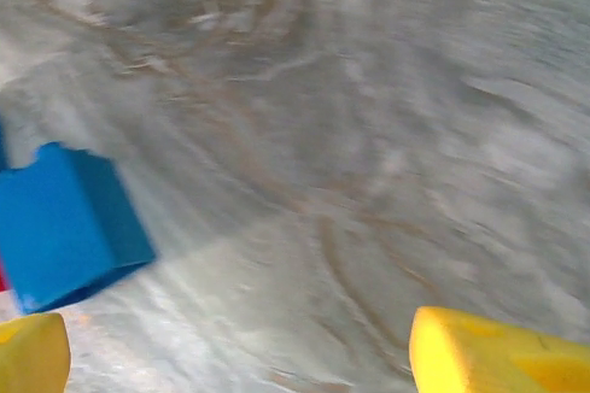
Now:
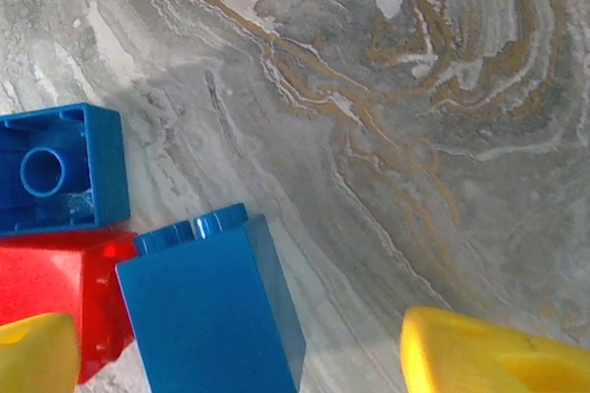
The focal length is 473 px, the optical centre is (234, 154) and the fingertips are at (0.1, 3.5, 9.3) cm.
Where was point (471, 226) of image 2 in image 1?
[265, 131]
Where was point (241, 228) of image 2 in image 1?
[61, 148]
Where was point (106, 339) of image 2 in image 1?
out of view
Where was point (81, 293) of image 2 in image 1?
out of view
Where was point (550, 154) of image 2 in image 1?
[310, 64]
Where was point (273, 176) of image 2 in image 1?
[116, 129]
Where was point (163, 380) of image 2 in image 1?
[19, 273]
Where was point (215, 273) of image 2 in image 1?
[46, 185]
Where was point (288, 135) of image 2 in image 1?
[123, 95]
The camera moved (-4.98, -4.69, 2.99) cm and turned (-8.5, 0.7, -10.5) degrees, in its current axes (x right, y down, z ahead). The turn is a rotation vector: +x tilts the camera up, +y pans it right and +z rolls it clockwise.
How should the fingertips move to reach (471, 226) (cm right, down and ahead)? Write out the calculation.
Match in image 1: (265, 131)
Lens distortion: small
Corrected for the turn = (265, 131) rotated by (8.5, -0.7, 10.5) degrees = (270, 66)
Parallax in x = 270 − 471 = -201 px
Pixels from centre = 270 − 234 = 36 px
Depth = (focal length × move right − pixels from centre × move ahead) / parallax = (473 × (-4.98) − 36 × 2.99) / (-201) = (-2355.54 − 107.64) / (-201) = -2463.18 / (-201) = 12.3 cm
Right of the camera = (x − centre x) × depth / focal length = (471 − 234) × 12.3 / 473 = 6.2 cm
Down from the camera = (y − centre y) × depth / focal length = (226 − 154) × 12.3 / 473 = 1.9 cm
From the fingertips = (right, down, depth) − fingertips = (6.2, 1.9, 12.3) − (0.1, 3.5, 9.3) = (6.1, -1.6, 3.0) cm
Between the fingers? no
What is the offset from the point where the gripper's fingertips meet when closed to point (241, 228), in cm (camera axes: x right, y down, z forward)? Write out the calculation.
Match in image 1: (61, 148)
Lens distortion: small
Corrected for the turn = (61, 148) rotated by (8.5, -0.7, 10.5) degrees = (62, 44)
Parallax in y = 44 − 228 = -184 px
Pixels from centre = 44 − 154 = -110 px
Depth = (focal length × move down − pixels from centre × move ahead) / parallax = (473 × (-4.69) − (-110) × 2.99) / (-184) = (-2218.37 − (-328.9)) / (-184) = -1889.47 / (-184) = 10.3 cm
Right of the camera = (x − centre x) × depth / focal length = (241 − 234) × 10.3 / 473 = 0.2 cm
Down from the camera = (y − centre y) × depth / focal length = (228 − 154) × 10.3 / 473 = 1.6 cm
From the fingertips = (right, down, depth) − fingertips = (0.2, 1.6, 10.3) − (0.1, 3.5, 9.3) = (0.1, -1.9, 1.0) cm
Between the fingers? no
